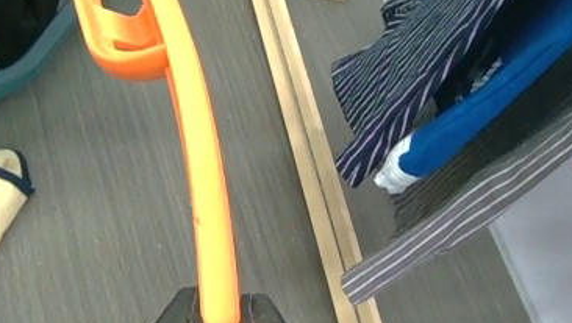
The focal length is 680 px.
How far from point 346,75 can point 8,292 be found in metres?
0.291

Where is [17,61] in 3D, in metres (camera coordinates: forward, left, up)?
(0.505, 0.203, 0.075)

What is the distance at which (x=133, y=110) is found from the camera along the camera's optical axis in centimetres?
60.9

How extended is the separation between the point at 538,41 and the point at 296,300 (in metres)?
0.325

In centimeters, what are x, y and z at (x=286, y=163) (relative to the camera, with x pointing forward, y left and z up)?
(66.8, 0.0, -0.3)

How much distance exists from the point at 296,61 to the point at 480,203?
35.8 cm

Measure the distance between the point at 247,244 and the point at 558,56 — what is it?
31.9cm

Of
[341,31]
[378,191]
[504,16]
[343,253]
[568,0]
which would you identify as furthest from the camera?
[341,31]

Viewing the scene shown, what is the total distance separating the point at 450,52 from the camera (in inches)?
15.00

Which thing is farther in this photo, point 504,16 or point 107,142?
point 107,142

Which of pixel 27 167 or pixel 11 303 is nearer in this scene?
pixel 11 303

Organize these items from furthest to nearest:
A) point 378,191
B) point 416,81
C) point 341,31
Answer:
point 341,31, point 378,191, point 416,81

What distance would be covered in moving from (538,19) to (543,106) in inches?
1.71

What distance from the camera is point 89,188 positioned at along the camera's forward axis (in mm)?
543

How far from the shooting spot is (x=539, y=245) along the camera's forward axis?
75.1 cm

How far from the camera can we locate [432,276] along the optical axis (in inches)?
26.90

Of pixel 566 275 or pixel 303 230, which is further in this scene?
pixel 566 275

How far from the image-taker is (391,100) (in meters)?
0.409

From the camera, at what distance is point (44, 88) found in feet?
1.880

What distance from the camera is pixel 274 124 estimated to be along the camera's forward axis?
2.257 feet

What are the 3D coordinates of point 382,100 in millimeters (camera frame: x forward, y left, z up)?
(454, -62, 39)

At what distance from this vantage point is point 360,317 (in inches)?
22.69

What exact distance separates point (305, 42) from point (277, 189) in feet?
0.704
